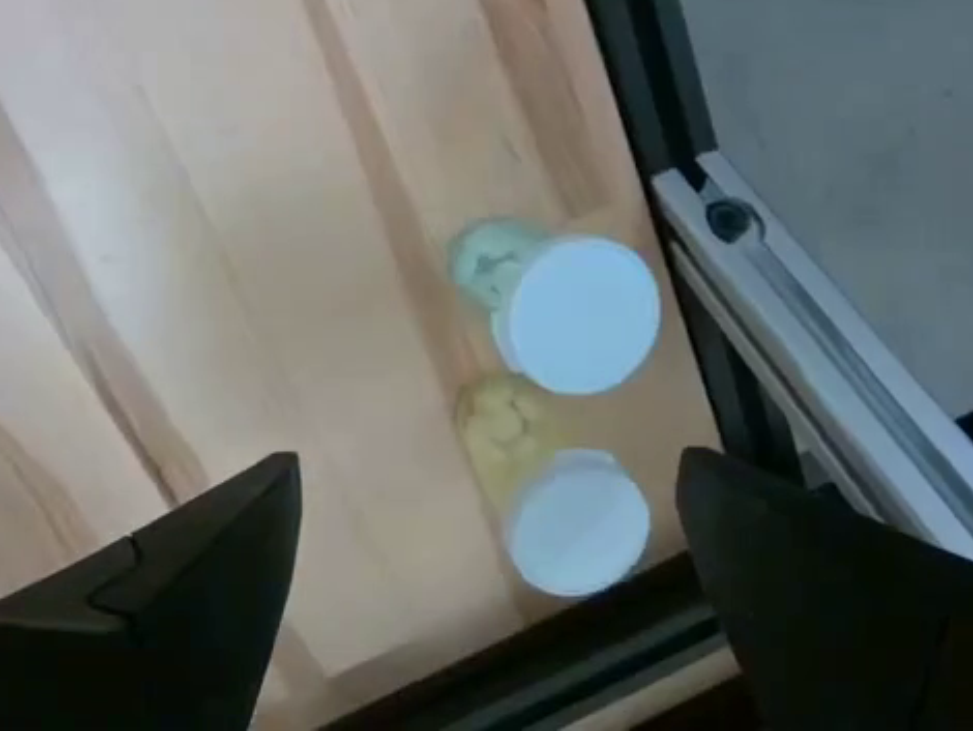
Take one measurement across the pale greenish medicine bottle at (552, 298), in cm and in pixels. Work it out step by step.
Real size ~ 2.3 cm
Edge pixels: (535, 381), (565, 235)
Size in the image = sqrt((565 - 535)**2 + (381 - 235)**2) = 149 px
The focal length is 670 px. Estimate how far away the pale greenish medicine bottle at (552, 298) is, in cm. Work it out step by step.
Distance = focal length * real size / size in the image = 670 * 2.3 / 149 = 10.3 cm
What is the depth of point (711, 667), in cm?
20.0
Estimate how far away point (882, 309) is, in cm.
18.6
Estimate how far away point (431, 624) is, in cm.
19.1
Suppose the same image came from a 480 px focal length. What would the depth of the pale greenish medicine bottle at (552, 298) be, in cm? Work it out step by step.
Distance = focal length * real size / size in the image = 480 * 2.3 / 149 = 7.4 cm
